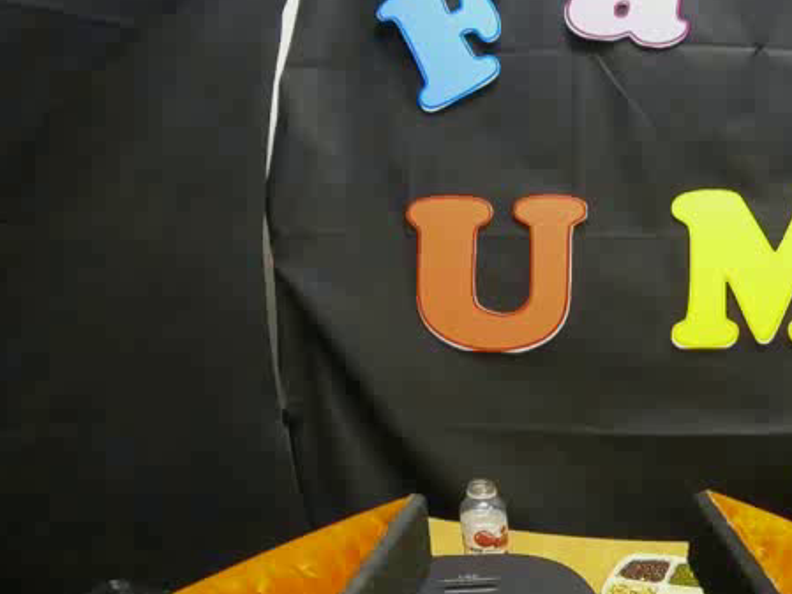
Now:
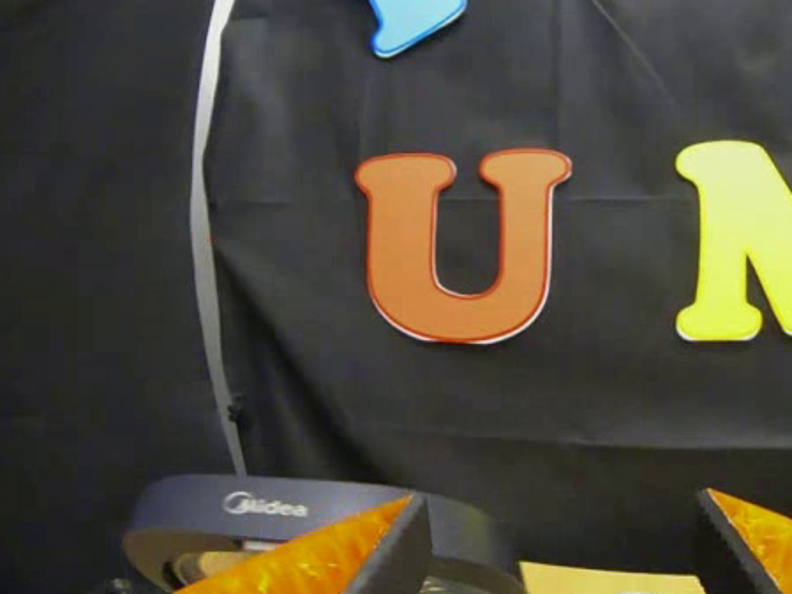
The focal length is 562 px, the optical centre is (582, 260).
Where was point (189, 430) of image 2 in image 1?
[247, 431]
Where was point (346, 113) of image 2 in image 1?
[396, 158]
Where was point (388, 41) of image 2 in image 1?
[433, 98]
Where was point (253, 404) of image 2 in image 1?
[305, 408]
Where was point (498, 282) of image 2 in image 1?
[527, 303]
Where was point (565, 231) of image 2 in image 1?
[582, 262]
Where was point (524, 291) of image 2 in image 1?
[549, 310]
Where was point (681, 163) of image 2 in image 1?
[676, 207]
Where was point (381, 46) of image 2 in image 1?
[427, 102]
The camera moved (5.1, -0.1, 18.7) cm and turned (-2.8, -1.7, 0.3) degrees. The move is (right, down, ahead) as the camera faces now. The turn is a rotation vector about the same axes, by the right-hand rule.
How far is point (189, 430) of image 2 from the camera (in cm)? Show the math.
Match in image 1: (247, 431)
Lens distortion: too large to triangulate
Depth ≈ 71.0 cm
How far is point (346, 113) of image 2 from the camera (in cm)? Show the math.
Match in image 1: (396, 158)
Lens distortion: too large to triangulate
Depth ≈ 79.7 cm
